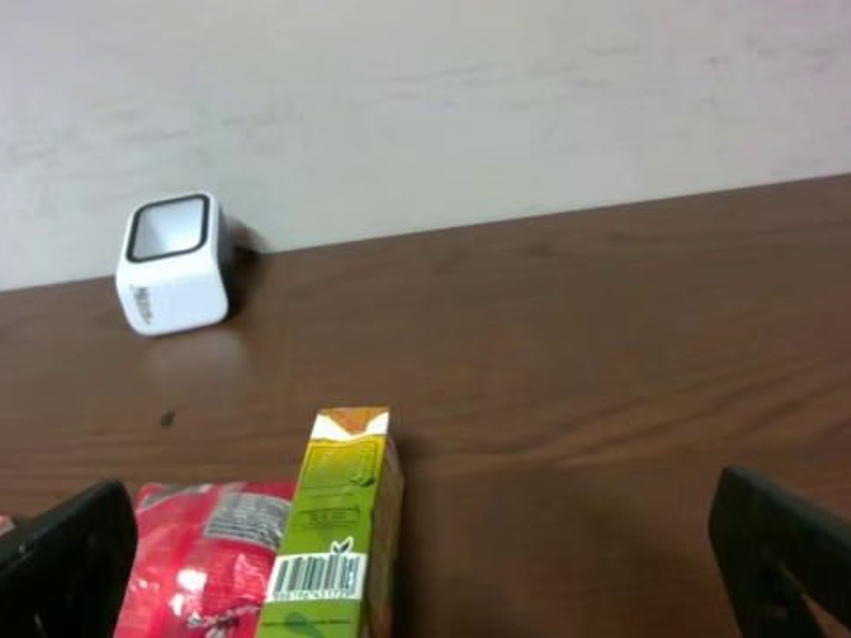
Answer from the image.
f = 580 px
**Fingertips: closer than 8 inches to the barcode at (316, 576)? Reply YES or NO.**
YES

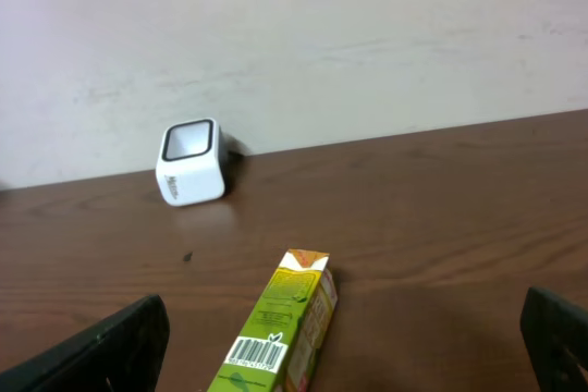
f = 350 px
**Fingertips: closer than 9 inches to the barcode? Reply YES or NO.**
YES

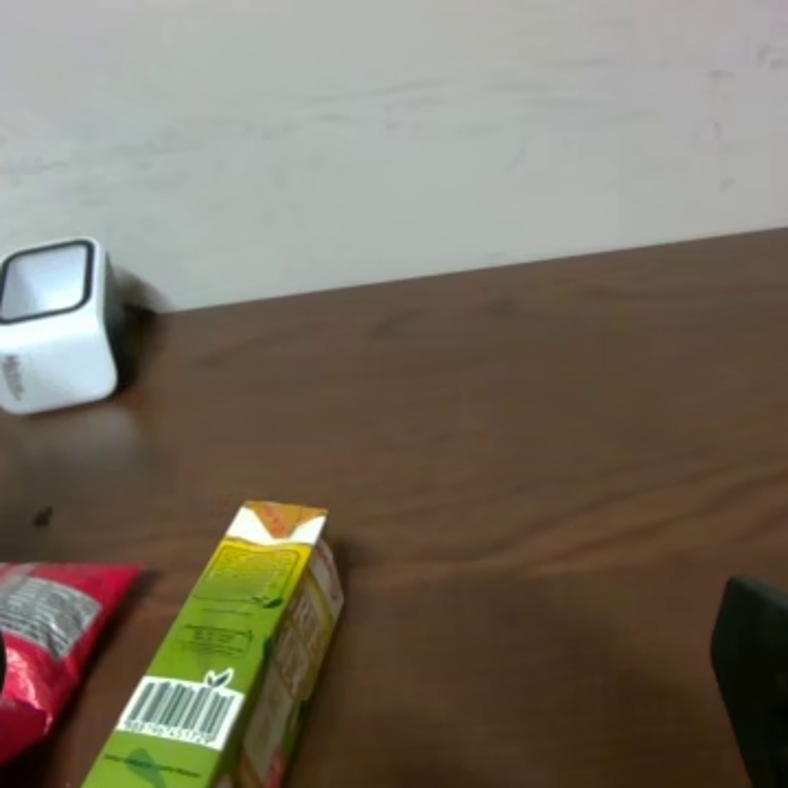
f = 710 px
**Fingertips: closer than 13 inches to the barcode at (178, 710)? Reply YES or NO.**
YES

